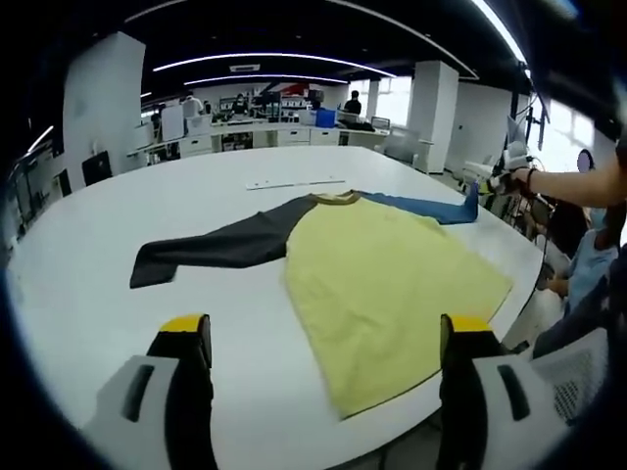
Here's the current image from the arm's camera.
**What's the spatial distance between the spot at (239,141) and the spot at (458,91) in m? No need to be exact. Answer in JSON.**
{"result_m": 5.8}

**How far apart, point to point, are the spot at (224,271) and the spot at (259,163) in m? No need to be exact. Answer in JSON.**
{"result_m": 0.6}

**How much further from the camera does the spot at (193,105) appear to be than the spot at (224,271) in m? No need to be exact. Answer in JSON.**
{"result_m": 2.8}

**What is the distance between the camera and the spot at (458,91) in m? No need to be exact. Answer in JSON.**
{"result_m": 3.6}

**At what distance from the camera does the spot at (239,141) appear in m? No need to be exact. Answer in JSON.**
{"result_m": 4.4}

**between the spot at (481,245) and the spot at (259,163) which is further from camera
Answer in JSON.**
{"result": "spot at (259,163)"}

**Can you tell how far the spot at (398,115) is from the camera in m? No need to be exact. Answer in JSON.**
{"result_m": 5.1}

